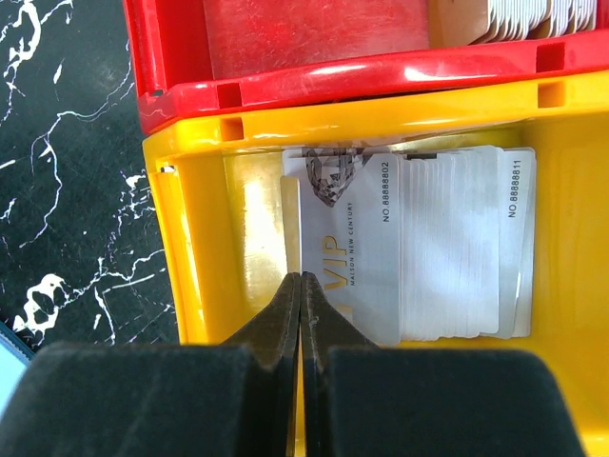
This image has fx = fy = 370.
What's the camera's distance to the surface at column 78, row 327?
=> Approximately 22.7 centimeters
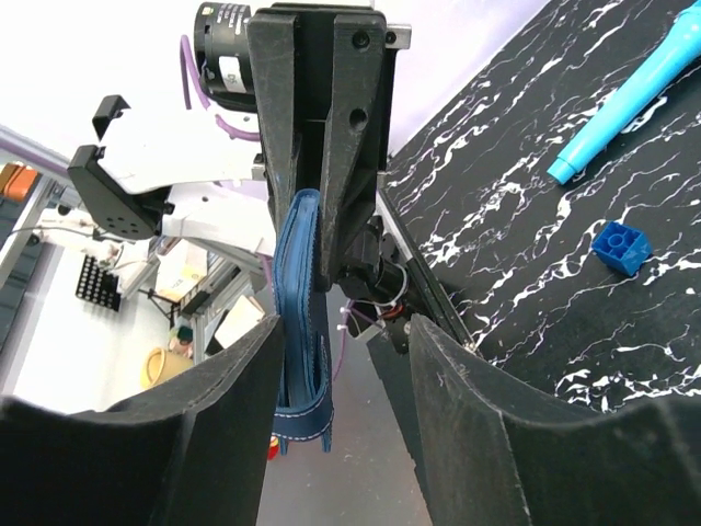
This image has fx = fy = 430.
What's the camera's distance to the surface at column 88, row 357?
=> Approximately 238.9 centimeters
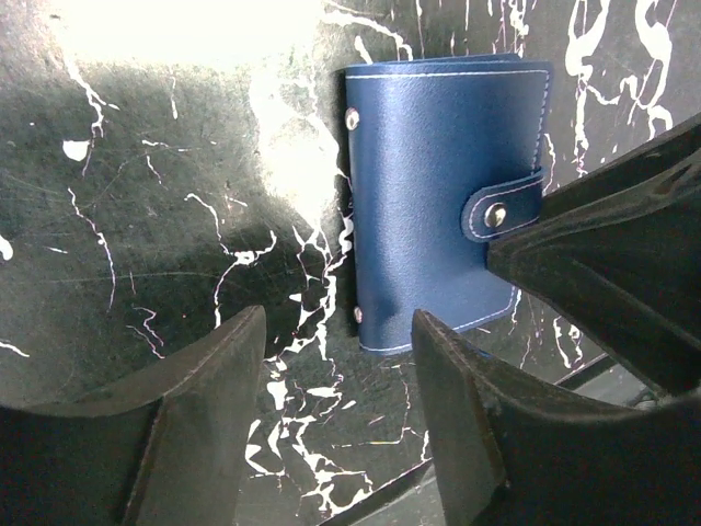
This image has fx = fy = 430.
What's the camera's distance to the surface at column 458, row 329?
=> Approximately 17.9 centimeters
